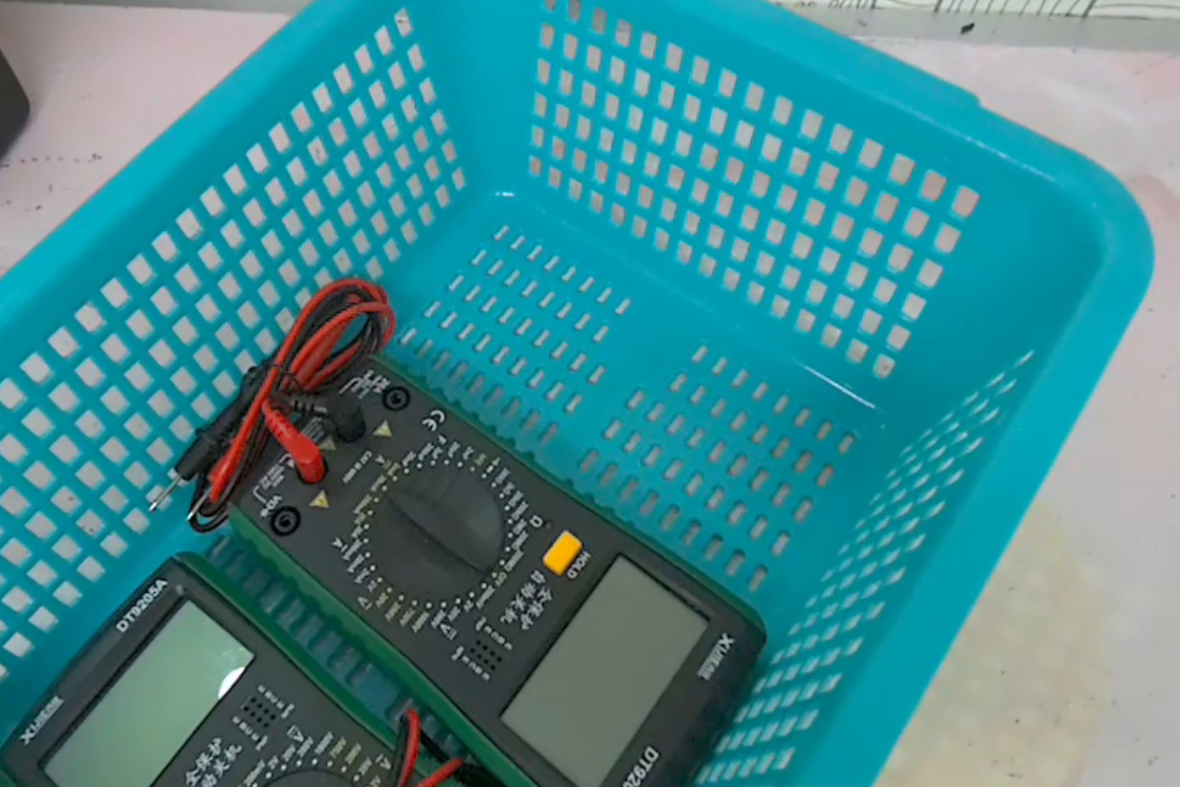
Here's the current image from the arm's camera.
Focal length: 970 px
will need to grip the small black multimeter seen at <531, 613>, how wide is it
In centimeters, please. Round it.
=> 8
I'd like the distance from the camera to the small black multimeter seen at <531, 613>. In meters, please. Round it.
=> 0.30
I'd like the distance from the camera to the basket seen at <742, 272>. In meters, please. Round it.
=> 0.36
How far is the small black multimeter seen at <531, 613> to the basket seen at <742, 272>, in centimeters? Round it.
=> 15
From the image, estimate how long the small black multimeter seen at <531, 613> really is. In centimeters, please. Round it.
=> 16
